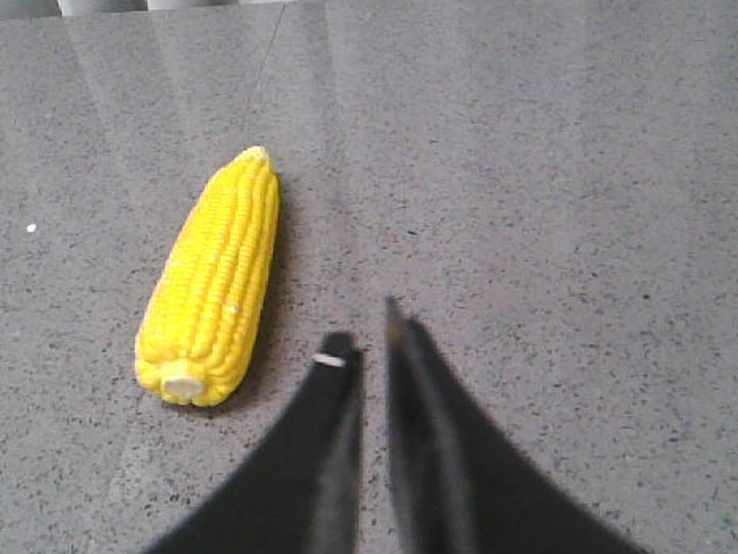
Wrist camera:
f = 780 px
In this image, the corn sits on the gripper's left.
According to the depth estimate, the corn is 13.8 in from the camera.
